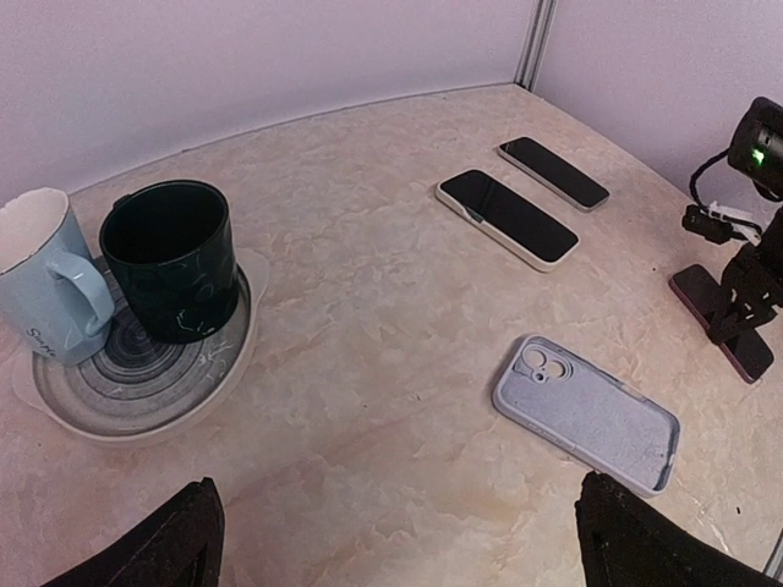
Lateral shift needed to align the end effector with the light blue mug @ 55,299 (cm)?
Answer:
Left 20cm.
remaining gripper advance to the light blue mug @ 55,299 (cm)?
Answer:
12cm.
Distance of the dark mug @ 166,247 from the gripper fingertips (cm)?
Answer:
28cm.
